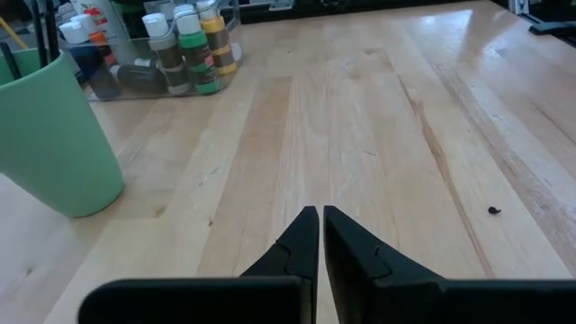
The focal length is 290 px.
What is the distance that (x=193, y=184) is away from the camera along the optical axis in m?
0.27

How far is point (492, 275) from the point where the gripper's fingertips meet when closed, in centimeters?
13.7

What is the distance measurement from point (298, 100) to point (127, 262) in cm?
24.5

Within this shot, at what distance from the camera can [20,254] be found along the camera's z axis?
0.752ft

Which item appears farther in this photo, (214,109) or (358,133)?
(214,109)

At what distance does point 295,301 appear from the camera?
36 mm

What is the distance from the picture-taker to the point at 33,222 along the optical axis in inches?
9.99

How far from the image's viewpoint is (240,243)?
21.3cm

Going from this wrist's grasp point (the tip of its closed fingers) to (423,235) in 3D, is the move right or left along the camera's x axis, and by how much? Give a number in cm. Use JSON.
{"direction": "right", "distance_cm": 8.1}

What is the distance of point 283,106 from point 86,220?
22.8 centimetres

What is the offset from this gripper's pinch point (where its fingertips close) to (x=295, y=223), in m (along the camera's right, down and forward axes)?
(-0.009, -0.001, -0.021)

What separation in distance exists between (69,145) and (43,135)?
18 mm

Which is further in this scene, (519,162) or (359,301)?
(519,162)

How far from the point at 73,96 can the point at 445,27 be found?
52.5 cm

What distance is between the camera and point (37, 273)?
21.3 cm

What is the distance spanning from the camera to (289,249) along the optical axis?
7.1 cm

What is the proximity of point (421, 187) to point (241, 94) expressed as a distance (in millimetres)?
255

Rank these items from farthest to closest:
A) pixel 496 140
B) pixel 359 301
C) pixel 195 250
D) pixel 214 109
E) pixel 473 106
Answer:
1. pixel 214 109
2. pixel 473 106
3. pixel 496 140
4. pixel 195 250
5. pixel 359 301

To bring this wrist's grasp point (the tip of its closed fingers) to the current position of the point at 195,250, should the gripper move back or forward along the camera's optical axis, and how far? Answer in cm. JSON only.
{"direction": "forward", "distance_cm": 10.3}

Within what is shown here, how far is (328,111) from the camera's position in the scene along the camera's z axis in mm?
331

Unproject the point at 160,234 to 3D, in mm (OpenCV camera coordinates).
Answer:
(-102, 54, 227)

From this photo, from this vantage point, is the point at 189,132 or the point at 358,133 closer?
the point at 358,133

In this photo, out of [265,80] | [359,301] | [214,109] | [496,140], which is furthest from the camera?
[265,80]

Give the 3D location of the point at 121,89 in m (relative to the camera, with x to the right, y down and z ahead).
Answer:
(-0.236, -0.106, 0.406)

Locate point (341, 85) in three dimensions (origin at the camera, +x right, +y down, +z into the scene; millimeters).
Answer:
(65, -103, 373)

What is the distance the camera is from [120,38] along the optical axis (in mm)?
433

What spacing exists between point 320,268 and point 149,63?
341 mm
